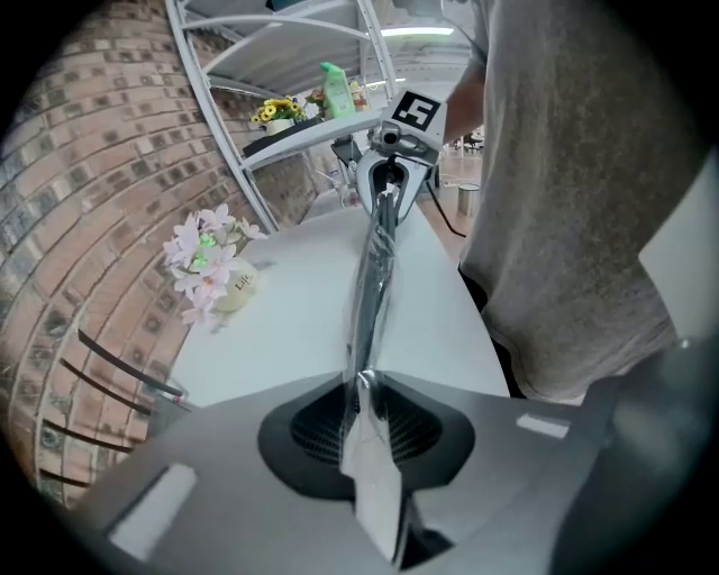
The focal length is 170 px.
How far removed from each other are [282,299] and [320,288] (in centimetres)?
7.9

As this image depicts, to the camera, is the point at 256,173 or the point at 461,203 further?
the point at 461,203

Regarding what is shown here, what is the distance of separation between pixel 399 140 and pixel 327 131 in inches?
15.50

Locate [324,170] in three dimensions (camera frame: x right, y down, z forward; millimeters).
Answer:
(-358, -1194, 1541)

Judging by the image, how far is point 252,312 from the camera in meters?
0.299

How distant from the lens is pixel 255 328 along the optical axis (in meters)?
0.269

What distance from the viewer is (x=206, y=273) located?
208mm

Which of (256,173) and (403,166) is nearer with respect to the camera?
(403,166)

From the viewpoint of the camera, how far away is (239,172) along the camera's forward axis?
47.0 centimetres

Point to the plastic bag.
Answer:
(376,494)

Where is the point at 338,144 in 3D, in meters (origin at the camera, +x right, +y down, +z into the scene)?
(-0.219, -1.547, 1.535)

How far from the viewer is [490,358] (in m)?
0.152

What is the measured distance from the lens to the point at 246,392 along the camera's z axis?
7.52 inches

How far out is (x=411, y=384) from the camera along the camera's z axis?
0.272 feet

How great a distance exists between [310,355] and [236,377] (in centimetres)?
13.5

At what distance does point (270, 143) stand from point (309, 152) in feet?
3.272

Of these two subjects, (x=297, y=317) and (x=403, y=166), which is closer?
(x=403, y=166)

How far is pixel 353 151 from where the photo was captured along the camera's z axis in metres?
1.487
